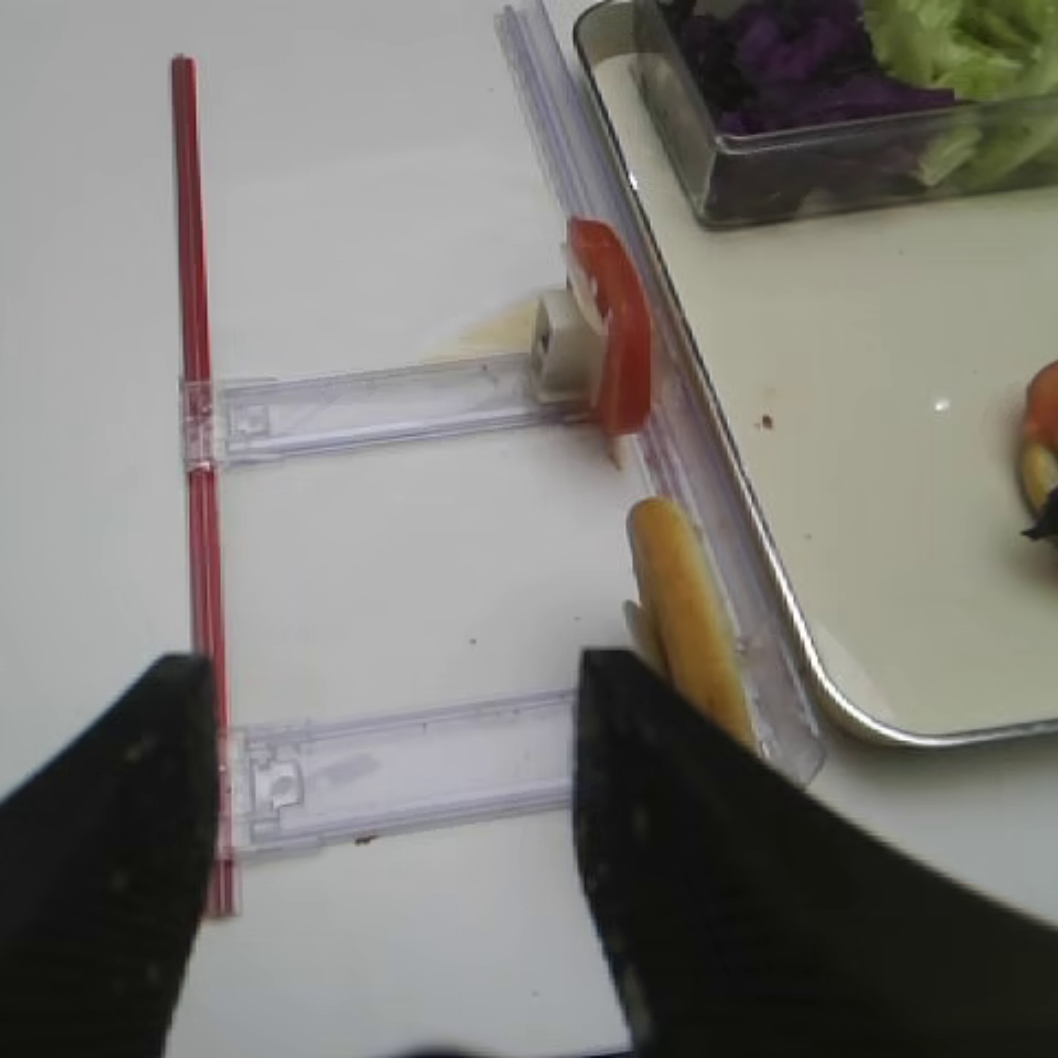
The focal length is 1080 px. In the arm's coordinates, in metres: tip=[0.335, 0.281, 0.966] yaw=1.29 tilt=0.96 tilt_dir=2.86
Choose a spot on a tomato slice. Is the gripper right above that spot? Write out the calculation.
Tomato slice: pixel (624, 391)
Where the gripper would land: (397, 1011)
Gap right in the image ≈ 0.079 m
Gap up in the image ≈ 0.181 m
Image right, in the arm's axes = (cos(yaw), sin(yaw)) = (cos(1.29), sin(1.29)) = (0.277, 0.961)
Image up, in the arm's axes = (-sin(yaw), cos(yaw)) = (-0.961, 0.277)
Move = gap right * image right + gap up * image up = 0.079 * (0.277, 0.961) + 0.181 * (-0.961, 0.277) = (-0.152, 0.126) m
New position = tip + move = (0.335, 0.281) + (-0.152, 0.126) = (0.183, 0.407) m
Length of the move = sqrt((-0.152)^2 + 0.126^2) = 0.197 m
Lined up (within 0.02 m)? 0.197 >= 0.02, so no
